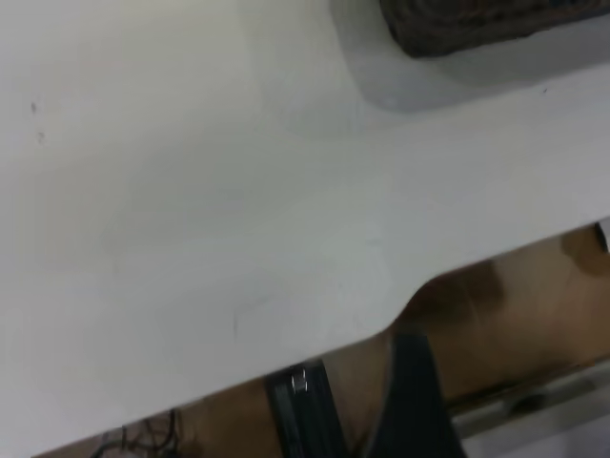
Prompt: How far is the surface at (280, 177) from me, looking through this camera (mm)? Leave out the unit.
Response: 415

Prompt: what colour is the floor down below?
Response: brownish tan

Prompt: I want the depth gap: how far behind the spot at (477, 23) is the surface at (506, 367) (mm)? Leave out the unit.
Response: 838

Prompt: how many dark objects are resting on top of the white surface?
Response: there's just one, partly cut off at the top edge.

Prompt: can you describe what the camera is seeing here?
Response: it's a slightly blurry view looking down at a white tabletop with a curved notch in its edge, and a dark brown or black textured thing pokes in at the top right. below the edge there's a brownish floor with some thin dark cables, a long black object and a pale bar.

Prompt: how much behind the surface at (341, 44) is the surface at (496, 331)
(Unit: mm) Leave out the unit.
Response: 750

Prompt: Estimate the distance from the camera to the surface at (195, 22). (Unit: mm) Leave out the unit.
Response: 441

